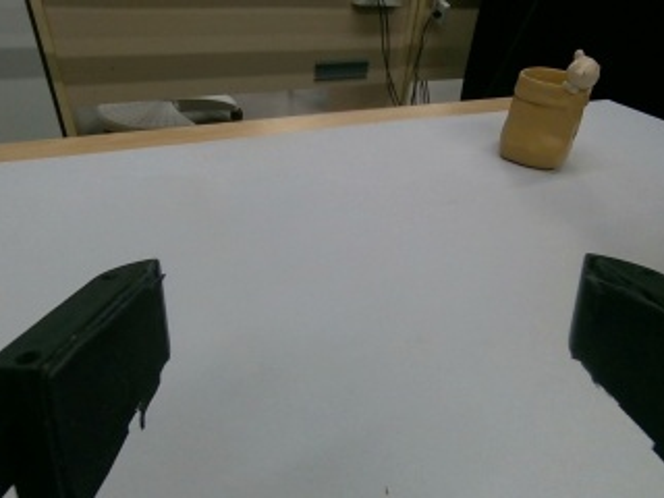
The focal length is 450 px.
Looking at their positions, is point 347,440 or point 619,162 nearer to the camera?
point 347,440

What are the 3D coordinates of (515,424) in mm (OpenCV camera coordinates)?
(84, 81, 207)

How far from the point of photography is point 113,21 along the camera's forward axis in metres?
1.205

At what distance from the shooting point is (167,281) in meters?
0.267

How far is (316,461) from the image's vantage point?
185mm

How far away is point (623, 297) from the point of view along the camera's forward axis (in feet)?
0.258

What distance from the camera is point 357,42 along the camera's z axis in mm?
1548

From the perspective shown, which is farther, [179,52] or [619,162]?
[179,52]

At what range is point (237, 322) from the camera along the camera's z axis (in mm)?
244

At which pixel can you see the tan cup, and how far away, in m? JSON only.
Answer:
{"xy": [542, 117], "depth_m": 0.417}

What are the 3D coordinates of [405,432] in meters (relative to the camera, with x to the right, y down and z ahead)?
(0.032, 0.081, 0.199)

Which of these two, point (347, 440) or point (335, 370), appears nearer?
point (347, 440)

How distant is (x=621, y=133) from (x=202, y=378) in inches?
22.36

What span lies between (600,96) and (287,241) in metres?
1.166

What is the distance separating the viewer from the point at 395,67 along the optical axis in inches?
64.93

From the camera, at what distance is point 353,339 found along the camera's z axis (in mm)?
242

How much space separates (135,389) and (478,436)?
0.554 ft

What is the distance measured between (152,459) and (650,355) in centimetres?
17.6
